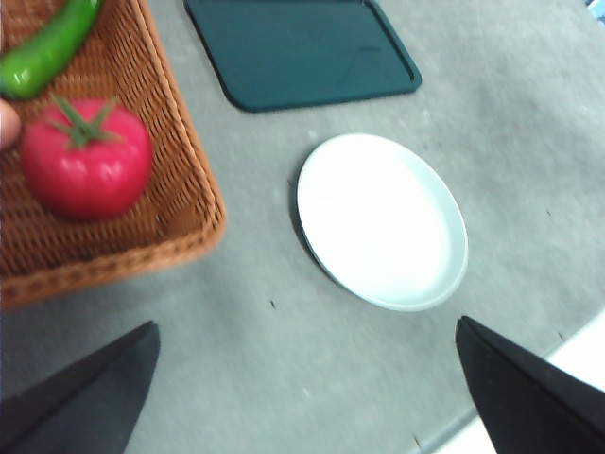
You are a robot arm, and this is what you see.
The actual distance between the green pepper seen at 47,47 and the surface at 131,129 is close to 119mm.
Seen from the camera, the green pepper seen at 47,47 lies at a depth of 331mm.
Of the surface at 337,278 and the surface at 545,251, the more remote from the camera is the surface at 545,251.
The surface at 99,307 has a depth from the camera of 305mm.
The camera sees the surface at 131,129 at a depth of 287mm.
The depth of the surface at 556,287 is 493mm.
